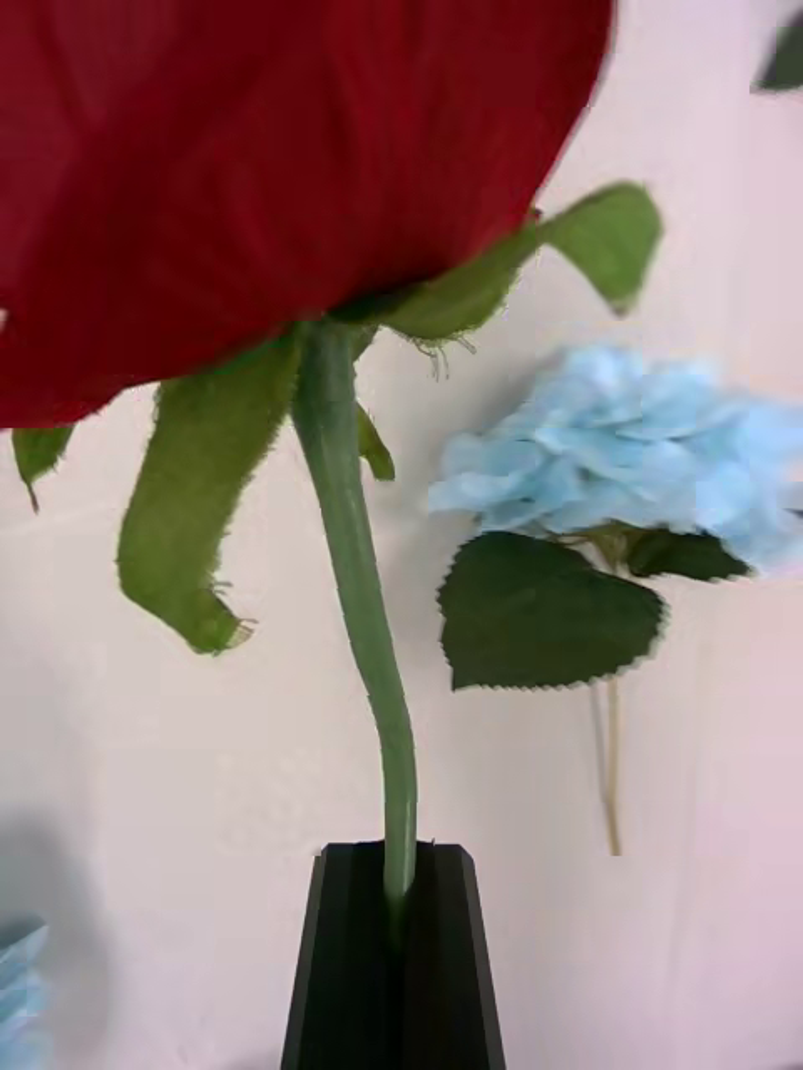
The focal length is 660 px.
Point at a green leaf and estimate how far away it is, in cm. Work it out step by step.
Position in the image: (501, 607)
Opposite edges: (442, 610), (663, 610)
Size in pixels = 663 - 442 = 221 px
Real size ≈ 8.9 cm
Distance = focal length · real size / size in pixels = 660 · 8.9 / 221 = 26.6 cm
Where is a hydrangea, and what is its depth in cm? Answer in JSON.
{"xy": [593, 437], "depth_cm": 24.8}
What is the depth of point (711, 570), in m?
0.295
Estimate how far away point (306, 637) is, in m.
0.315
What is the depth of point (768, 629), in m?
0.372
